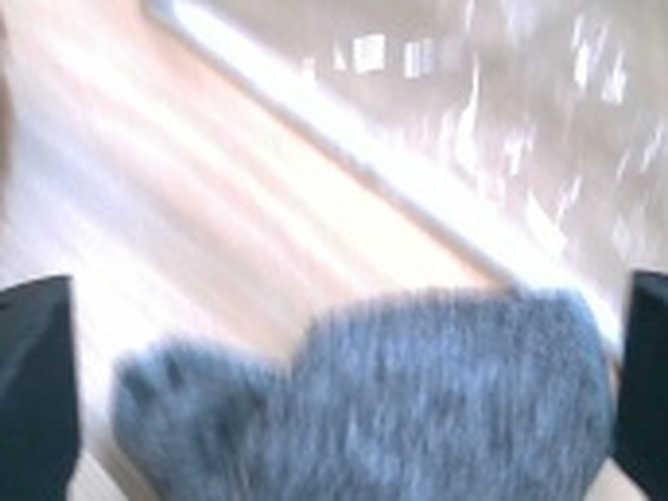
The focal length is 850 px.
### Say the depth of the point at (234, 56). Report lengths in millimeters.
274 mm

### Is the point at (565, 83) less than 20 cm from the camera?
no

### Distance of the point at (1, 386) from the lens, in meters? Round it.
0.07 m

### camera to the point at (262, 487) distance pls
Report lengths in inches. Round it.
6 in

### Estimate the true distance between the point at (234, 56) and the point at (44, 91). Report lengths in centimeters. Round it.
6 cm

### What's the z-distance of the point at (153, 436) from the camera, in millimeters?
172 mm

